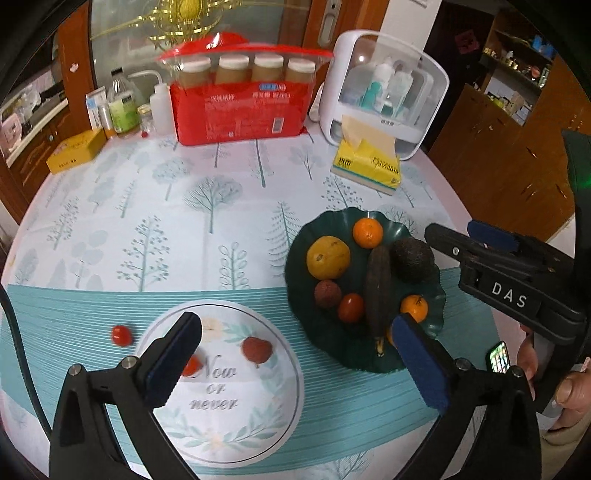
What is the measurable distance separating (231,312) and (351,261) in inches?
6.83

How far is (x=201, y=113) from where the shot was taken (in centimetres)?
34.2

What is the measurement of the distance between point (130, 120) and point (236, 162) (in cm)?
33.5

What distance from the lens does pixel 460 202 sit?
0.474 m

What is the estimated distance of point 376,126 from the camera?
0.403 m

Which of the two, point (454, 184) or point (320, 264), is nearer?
point (320, 264)

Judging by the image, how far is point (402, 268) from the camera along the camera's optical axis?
0.933ft

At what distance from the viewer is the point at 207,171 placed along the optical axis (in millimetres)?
372

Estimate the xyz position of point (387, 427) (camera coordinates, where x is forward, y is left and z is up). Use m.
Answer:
(0.196, -0.113, -0.215)

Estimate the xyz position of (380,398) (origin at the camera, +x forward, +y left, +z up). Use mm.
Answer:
(218, -105, -179)

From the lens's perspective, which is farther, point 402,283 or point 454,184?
point 454,184

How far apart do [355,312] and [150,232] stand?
30.1cm

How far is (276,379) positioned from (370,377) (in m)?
0.112

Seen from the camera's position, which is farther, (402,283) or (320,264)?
(402,283)

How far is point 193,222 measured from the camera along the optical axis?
31.0 cm

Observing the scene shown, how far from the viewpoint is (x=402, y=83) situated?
396 mm

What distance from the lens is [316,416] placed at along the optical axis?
0.200 m

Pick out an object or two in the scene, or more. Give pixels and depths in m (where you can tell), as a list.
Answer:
- white storage box (384,92): 0.403 m
- yellow tissue pack (368,166): 0.384 m
- yellow citrus (328,257): 0.256 m
- phone (499,358)
- cherry tomato (351,307): 0.245 m
- dark green plate (297,281): 0.265 m
